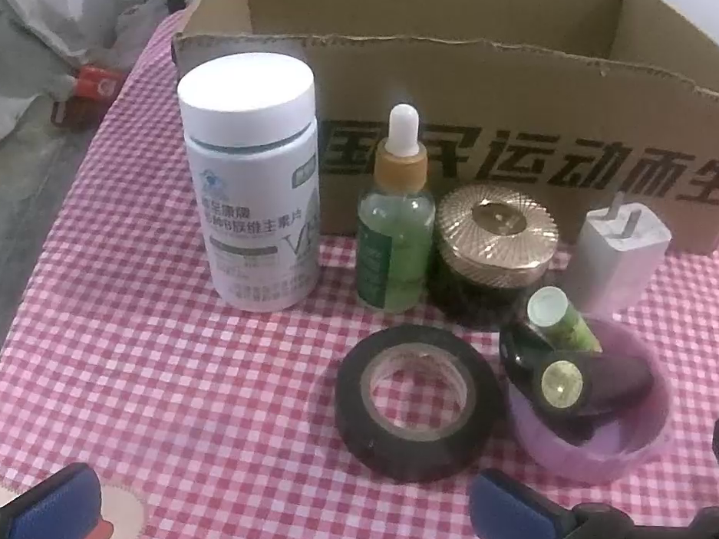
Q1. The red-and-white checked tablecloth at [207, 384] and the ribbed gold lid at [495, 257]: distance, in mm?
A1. 132 mm.

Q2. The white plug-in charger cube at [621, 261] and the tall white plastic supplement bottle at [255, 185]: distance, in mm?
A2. 164 mm.

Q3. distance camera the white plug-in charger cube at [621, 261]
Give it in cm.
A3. 22.5 cm.

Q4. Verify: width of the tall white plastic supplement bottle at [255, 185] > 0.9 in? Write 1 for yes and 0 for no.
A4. 1

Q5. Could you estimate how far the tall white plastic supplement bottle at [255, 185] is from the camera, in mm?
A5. 210 mm.

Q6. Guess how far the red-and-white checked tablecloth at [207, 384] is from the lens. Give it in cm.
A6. 24.4 cm.

